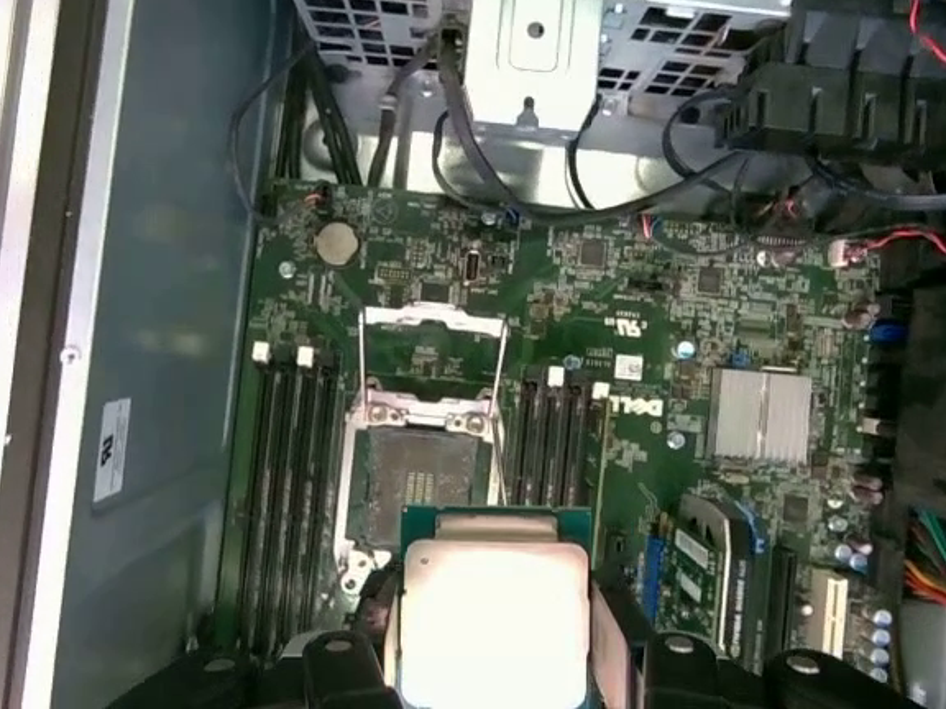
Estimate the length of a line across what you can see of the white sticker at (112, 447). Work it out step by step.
Physical size ≈ 3.0 cm
Edges: (107, 496), (117, 401)
Size in pixels = √((117 - 107)² + (496 - 401)²) = 96 px
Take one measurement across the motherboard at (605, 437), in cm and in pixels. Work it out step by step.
Physical size ≈ 30.3 cm
Edges: (237, 417), (861, 451)
Size in pixels = √((861 - 237)² + (451 - 417)²) = 625 px
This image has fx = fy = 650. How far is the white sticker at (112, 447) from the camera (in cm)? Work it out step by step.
Distance = focal length · physical size / size in pixels = 650 · 3.0 / 96 = 20.3 cm
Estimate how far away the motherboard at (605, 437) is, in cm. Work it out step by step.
Distance = focal length · physical size / size in pixels = 650 · 30.3 / 625 = 31.5 cm
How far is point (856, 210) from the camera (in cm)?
31.3
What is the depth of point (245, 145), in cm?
29.3
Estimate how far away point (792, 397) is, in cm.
30.6
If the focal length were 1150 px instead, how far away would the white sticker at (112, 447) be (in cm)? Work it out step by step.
Distance = focal length · physical size / size in pixels = 1150 · 3.0 / 96 = 35.9 cm
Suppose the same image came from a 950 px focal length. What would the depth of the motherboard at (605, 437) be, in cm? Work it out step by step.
Distance = focal length · physical size / size in pixels = 950 · 30.3 / 625 = 46.1 cm
